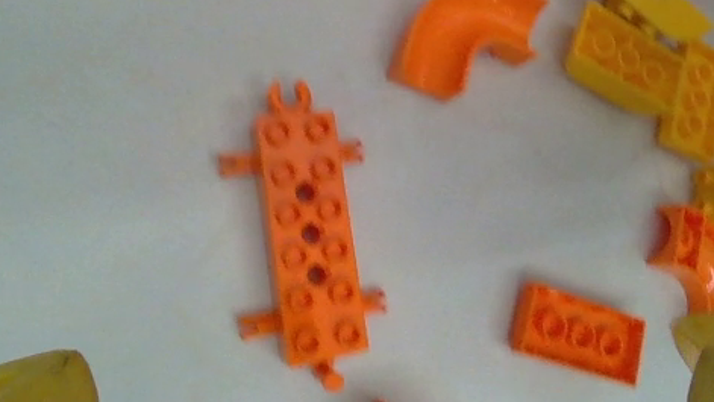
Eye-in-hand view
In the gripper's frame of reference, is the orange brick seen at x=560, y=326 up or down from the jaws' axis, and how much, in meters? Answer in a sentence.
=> For the arm to point straight at the orange brick seen at x=560, y=326, its up/down shift in the gripper's frame is 0.11 metres down.
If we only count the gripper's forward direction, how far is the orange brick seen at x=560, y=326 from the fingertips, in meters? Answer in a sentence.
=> The approach depth from the fingertips to the orange brick seen at x=560, y=326 is about 0.14 metres.
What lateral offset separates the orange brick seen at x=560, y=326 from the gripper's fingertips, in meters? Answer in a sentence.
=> The lateral offset of the orange brick seen at x=560, y=326 from the gripper fingertips is 0.08 metres right.
